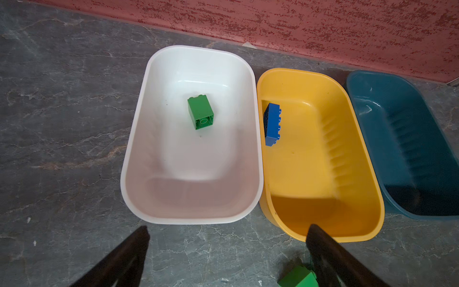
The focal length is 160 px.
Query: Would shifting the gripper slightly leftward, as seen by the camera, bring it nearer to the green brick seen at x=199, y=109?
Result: yes
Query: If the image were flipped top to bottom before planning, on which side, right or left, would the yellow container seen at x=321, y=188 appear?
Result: right
